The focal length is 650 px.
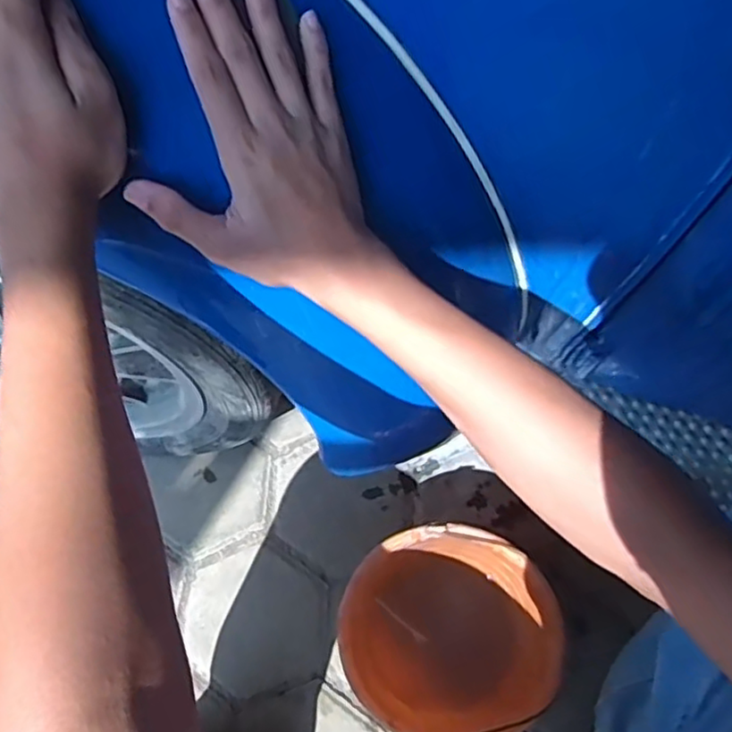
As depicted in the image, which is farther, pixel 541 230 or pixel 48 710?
pixel 541 230

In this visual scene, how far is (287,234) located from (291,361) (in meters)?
0.147

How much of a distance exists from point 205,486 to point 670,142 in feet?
2.287

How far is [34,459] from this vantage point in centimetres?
25.6

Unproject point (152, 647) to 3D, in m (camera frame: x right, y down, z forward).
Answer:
(-0.081, 0.107, 0.231)

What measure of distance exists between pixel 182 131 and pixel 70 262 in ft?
0.372

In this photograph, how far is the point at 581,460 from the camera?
1.227 ft

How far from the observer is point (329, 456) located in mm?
689

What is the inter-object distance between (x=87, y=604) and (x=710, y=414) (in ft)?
2.401

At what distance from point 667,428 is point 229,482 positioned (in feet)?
1.840

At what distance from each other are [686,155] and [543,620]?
526mm

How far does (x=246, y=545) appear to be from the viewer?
0.881m

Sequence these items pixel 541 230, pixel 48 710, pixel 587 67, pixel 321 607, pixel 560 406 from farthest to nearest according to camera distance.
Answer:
pixel 321 607 → pixel 541 230 → pixel 587 67 → pixel 560 406 → pixel 48 710

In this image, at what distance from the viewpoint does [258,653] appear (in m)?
0.835

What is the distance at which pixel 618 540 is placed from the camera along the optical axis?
375mm

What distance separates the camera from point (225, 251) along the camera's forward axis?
1.264 ft

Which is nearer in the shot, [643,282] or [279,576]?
[643,282]

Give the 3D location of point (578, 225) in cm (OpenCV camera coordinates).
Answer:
(16.2, -10.6, 53.7)

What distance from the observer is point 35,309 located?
29.5cm

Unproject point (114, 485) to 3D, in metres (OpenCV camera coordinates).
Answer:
(-0.107, 0.051, 0.264)

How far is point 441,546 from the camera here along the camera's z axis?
2.548 feet

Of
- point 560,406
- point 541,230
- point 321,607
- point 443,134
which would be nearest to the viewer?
point 560,406

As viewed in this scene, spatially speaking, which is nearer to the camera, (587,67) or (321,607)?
(587,67)
